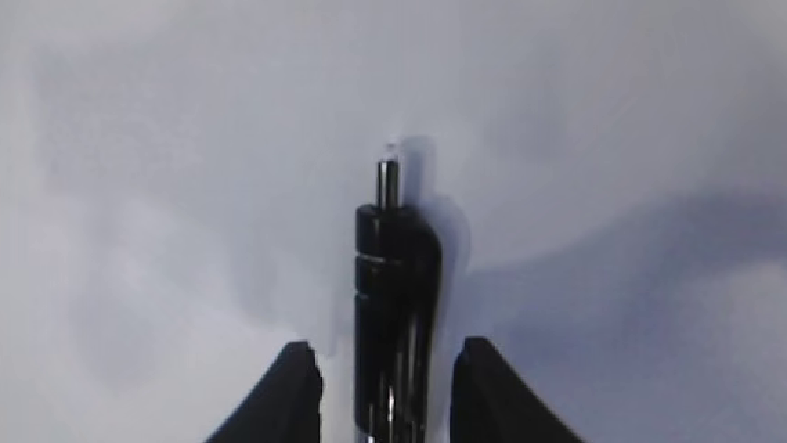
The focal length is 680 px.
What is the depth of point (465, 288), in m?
0.130
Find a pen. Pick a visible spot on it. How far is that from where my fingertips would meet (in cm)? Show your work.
Where the fingertips would meet: pixel (379, 359), depth ~ 12.1 cm
Pen: pixel (397, 244), depth ~ 12.1 cm
Forward = object depth - fingertip depth = 12.1 - 12.1 = 0.0 cm
Right of the fingertips ~ 0.3 cm
Down from the fingertips ~ -2.1 cm
Total distance = sqrt(forward**2 + right**2 + down**2) = sqrt(0.0**2 + 0.3**2 + (-2.1)**2) = 2.1 cm
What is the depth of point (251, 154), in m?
0.130
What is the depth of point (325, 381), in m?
0.140
